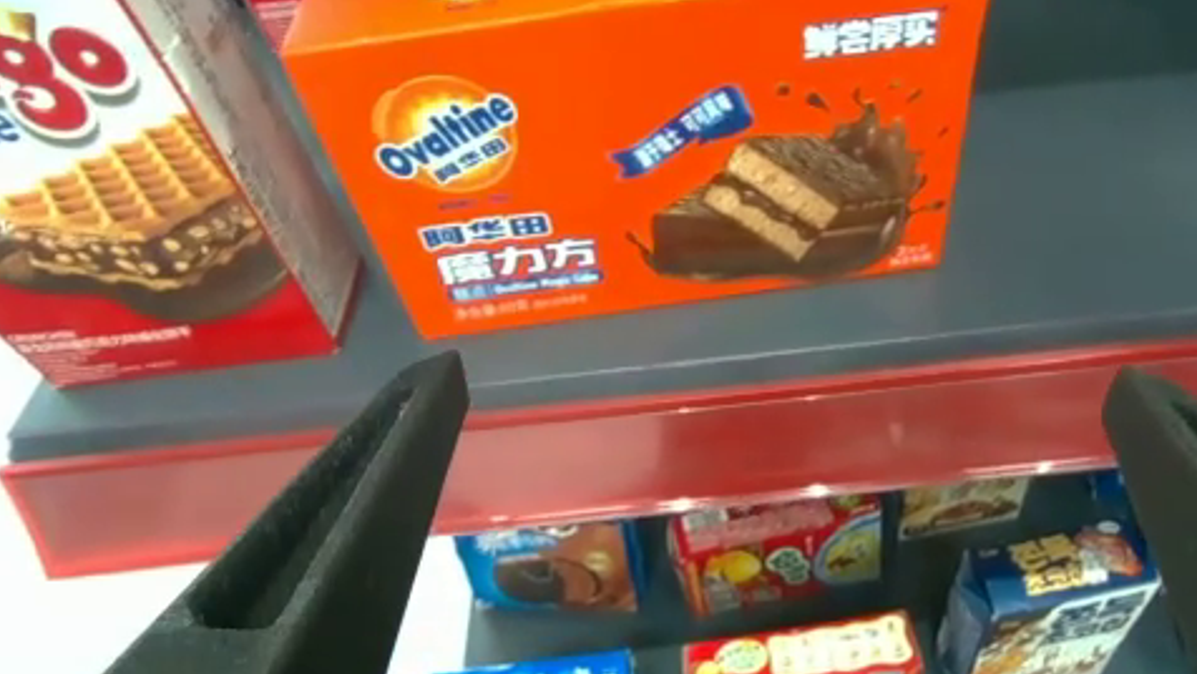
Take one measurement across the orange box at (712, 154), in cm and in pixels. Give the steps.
Physical size ≈ 14.9 cm
Edges: (330, 154), (959, 154)
Apparent size = 959 - 330 = 629 px
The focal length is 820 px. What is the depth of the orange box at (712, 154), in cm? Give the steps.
Distance from the camera = focal length · physical size / apparent size = 820 · 14.9 / 629 = 19.4 cm
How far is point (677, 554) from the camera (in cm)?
49.9
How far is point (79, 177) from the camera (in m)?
0.170
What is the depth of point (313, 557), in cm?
8.7
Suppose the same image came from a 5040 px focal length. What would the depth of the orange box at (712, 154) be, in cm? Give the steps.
Distance from the camera = focal length · physical size / apparent size = 5040 · 14.9 / 629 = 119.4 cm
